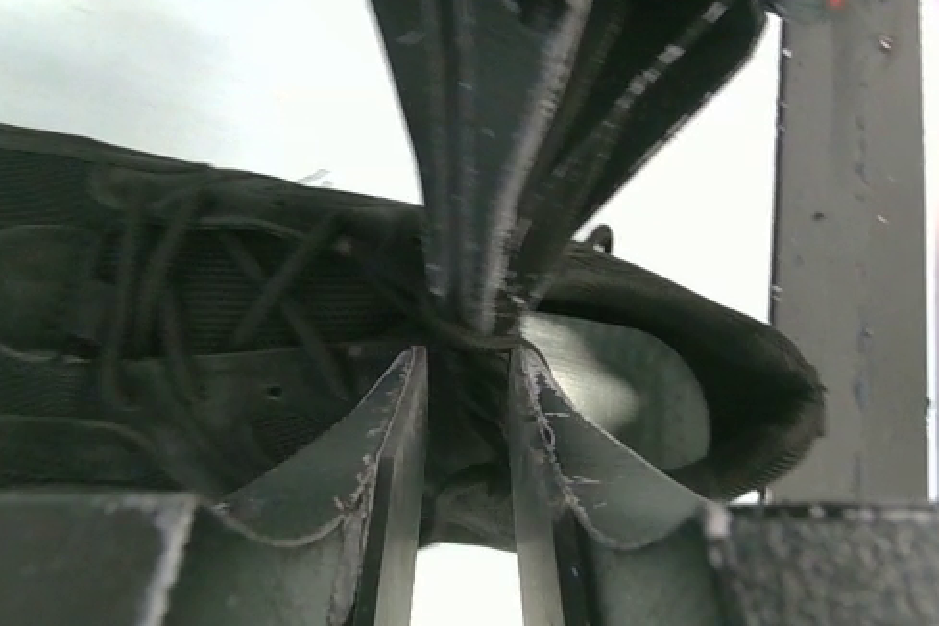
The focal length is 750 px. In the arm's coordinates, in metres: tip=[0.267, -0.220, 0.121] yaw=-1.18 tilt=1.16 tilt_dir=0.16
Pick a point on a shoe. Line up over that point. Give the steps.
Shoe: pixel (87, 312)
Going straight down, the gripper lands at: (434, 380)
Gap right in the picture ≈ -0.068 m
Gap up in the picture ≈ 0.013 m
Picture right, in the arm's axes = (cos(yaw), sin(yaw)) = (cos(-1.18), sin(-1.18)) = (0.381, -0.925)
Picture up, in the arm's axes = (-sin(yaw), cos(yaw)) = (0.925, 0.381)
Move = gap right × picture right + gap up × picture up = -0.068 × (0.381, -0.925) + 0.013 × (0.925, 0.381) = (-0.014, 0.068) m
Target = tip + move = (0.267, -0.220) + (-0.014, 0.068) = (0.253, -0.152) m
Distance to move = √((-0.014)² + 0.068²) = 0.069 m
Already lined up (within 0.02 m)? 0.069 ≥ 0.02, so no
